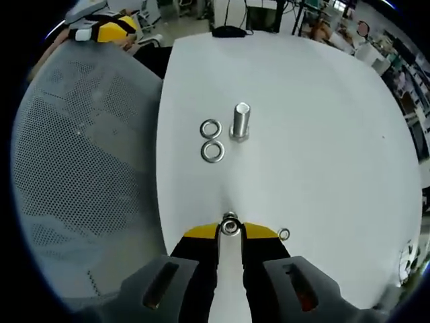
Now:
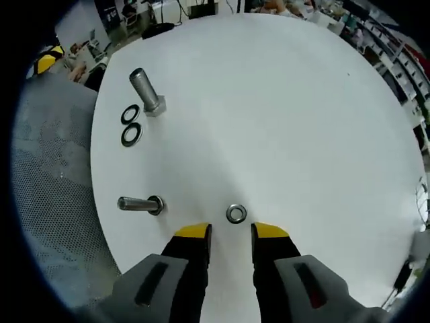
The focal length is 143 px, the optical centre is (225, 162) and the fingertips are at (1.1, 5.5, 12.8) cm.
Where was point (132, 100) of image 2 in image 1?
[211, 113]
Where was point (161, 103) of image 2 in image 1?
[246, 134]
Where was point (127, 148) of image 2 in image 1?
[206, 163]
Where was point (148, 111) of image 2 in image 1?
[234, 137]
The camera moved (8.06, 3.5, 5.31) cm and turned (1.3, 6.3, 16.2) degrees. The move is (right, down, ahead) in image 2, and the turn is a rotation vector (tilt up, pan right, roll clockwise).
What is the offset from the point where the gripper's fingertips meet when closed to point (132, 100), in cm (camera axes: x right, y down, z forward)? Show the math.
In image 1: (211, 113)
Lens distortion: too large to triangulate
Depth ≈ 18.1 cm
Right of the camera ≈ -15.1 cm
Down from the camera ≈ -10.0 cm
From the fingertips = (right, down, depth) - fingertips = (-15.1, -10.0, 18.1) - (1.1, 5.5, 12.8) = (-16.2, -15.5, 5.3) cm
If I closed now, would that point be between the fingertips? no
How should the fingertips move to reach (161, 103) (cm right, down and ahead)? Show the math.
In image 1: (246, 134)
Lens distortion: too large to triangulate
Depth ≈ 16.0 cm
Right of the camera ≈ -8.2 cm
Down from the camera ≈ -7.5 cm
From the fingertips = (right, down, depth) - fingertips = (-8.2, -7.5, 16.0) - (1.1, 5.5, 12.8) = (-9.3, -13.0, 3.2) cm
If I closed now, would that point be between the fingertips? no
